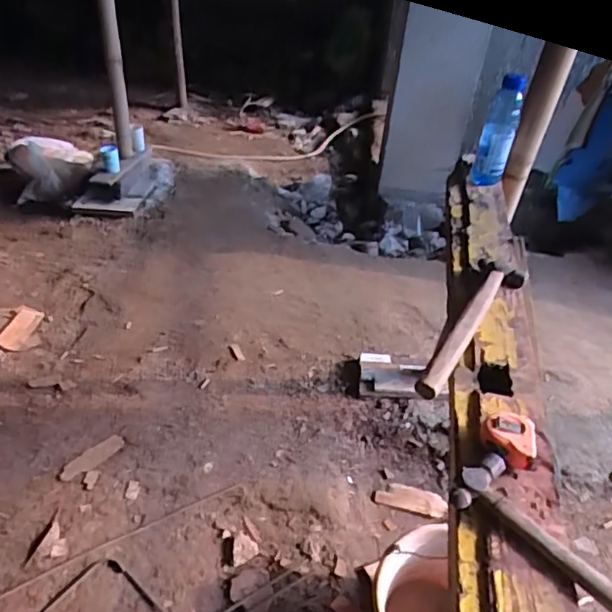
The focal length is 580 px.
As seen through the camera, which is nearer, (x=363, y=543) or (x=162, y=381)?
(x=363, y=543)

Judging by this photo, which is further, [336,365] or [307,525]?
[336,365]

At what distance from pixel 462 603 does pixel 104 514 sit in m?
1.189

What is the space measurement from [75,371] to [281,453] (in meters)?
0.841

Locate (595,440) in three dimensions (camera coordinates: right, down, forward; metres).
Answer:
(0.822, 0.383, 1.644)

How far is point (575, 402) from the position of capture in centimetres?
178.1

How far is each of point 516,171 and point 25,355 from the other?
1791mm

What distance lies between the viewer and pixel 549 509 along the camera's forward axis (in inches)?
24.50

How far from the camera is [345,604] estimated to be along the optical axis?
4.365 ft

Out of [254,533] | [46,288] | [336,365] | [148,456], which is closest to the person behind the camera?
[254,533]

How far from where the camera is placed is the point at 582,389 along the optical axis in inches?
73.13

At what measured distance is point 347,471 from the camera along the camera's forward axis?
1.631 metres

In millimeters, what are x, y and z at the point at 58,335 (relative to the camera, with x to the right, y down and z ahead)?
(-975, 116, 2280)

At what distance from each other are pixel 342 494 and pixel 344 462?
0.115 metres

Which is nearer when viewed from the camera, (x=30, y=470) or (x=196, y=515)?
(x=196, y=515)

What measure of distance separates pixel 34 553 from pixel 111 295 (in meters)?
1.343

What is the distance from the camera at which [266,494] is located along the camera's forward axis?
5.019 feet

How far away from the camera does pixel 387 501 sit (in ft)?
5.218

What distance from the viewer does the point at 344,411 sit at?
176.9 centimetres

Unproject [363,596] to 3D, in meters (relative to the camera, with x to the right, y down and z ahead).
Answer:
(0.130, 0.660, 1.317)

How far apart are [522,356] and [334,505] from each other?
87.6cm

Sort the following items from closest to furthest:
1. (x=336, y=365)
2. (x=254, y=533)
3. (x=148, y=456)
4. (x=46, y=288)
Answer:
(x=254, y=533), (x=148, y=456), (x=336, y=365), (x=46, y=288)

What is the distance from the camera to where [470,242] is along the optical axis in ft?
3.435
